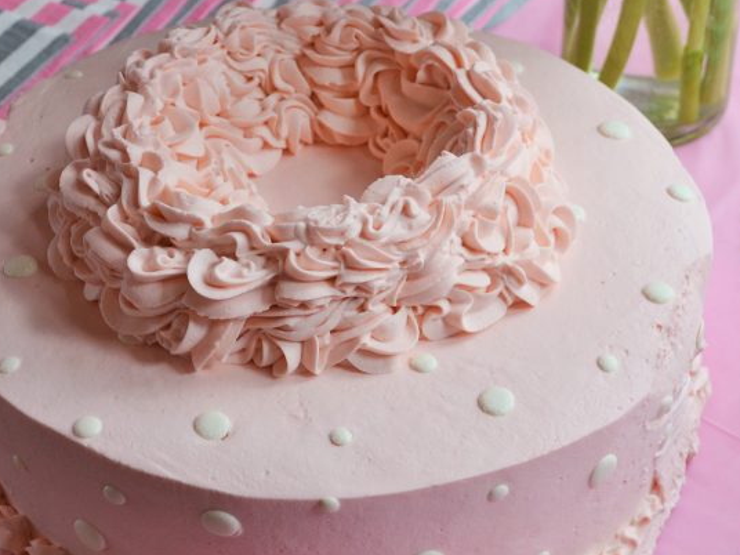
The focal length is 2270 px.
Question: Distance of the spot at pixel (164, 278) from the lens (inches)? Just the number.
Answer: 28.1

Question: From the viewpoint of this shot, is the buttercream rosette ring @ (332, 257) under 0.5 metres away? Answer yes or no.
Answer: No

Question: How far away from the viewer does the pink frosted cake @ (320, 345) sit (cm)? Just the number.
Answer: 71.4

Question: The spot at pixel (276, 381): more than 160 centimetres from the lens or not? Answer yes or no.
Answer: No

